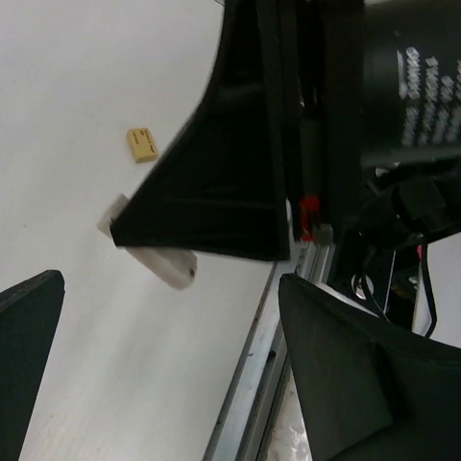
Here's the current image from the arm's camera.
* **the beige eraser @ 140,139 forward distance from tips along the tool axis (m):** 0.225
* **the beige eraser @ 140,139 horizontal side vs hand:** left
